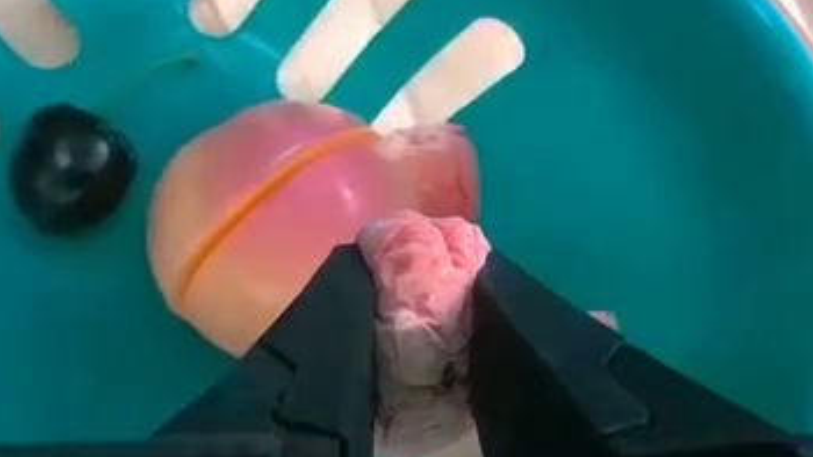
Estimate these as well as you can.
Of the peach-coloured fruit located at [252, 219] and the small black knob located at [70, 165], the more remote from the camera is the small black knob.
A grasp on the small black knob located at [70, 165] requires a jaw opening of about 0.02 meters.
